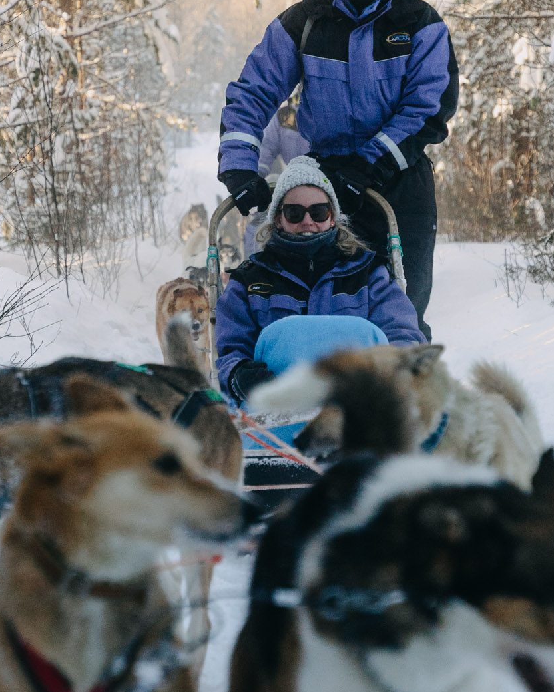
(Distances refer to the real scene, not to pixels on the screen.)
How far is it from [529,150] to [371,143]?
10768 mm

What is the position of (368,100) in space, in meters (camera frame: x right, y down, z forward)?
(0.50, -1.34, 5.44)

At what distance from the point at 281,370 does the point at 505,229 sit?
13204mm

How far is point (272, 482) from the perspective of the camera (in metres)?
4.05

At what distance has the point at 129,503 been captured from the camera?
5.52 ft

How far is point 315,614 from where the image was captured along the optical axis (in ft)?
5.54

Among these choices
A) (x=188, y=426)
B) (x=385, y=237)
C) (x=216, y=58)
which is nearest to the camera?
(x=188, y=426)

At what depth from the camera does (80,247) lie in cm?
1179

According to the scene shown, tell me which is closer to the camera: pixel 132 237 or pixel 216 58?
pixel 132 237

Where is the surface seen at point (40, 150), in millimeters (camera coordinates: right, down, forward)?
(-2709, -2233, 11254)

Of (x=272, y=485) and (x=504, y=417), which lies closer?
(x=504, y=417)

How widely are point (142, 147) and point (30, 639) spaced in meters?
17.0

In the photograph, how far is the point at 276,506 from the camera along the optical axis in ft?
12.0

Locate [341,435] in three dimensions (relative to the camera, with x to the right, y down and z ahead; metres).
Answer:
(0.15, 0.21, 2.34)

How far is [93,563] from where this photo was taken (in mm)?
1685

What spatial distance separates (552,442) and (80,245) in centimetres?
767

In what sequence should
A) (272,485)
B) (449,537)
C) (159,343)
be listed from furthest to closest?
(159,343) → (272,485) → (449,537)

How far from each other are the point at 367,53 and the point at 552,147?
464 inches

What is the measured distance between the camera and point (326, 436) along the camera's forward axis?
314 centimetres

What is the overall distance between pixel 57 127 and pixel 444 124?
583 cm

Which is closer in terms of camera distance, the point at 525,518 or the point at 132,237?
the point at 525,518

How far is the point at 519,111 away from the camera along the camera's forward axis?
14929 mm

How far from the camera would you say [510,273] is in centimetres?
1161
